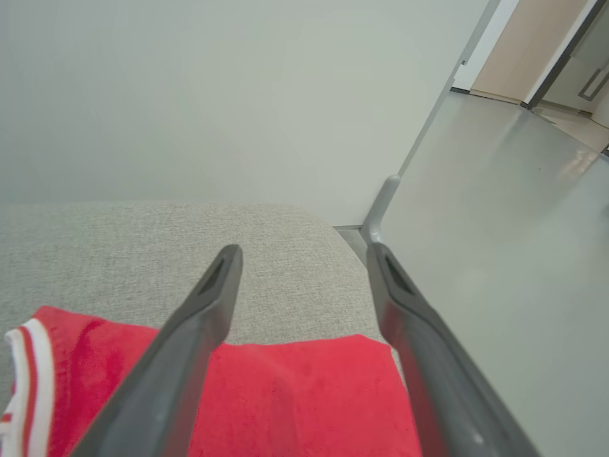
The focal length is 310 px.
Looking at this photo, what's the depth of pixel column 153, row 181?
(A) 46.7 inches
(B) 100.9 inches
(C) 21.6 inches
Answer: C
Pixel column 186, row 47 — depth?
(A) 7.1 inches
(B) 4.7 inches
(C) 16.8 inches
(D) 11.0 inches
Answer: C
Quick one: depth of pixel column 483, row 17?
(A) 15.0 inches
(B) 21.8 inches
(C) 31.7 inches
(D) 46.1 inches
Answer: B
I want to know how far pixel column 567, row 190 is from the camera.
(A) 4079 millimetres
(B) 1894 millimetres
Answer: B
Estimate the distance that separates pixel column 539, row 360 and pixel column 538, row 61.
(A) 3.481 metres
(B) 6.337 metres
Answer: A
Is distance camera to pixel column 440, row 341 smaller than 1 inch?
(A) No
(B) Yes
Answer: A
